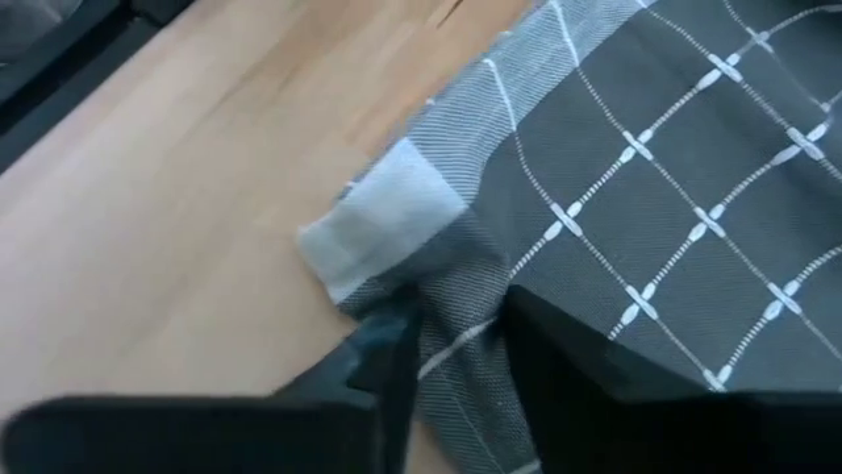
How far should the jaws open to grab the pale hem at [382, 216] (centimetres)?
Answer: 2.2 cm
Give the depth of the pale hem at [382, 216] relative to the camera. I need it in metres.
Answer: 0.105 m
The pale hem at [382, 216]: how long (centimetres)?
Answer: 3.9 cm
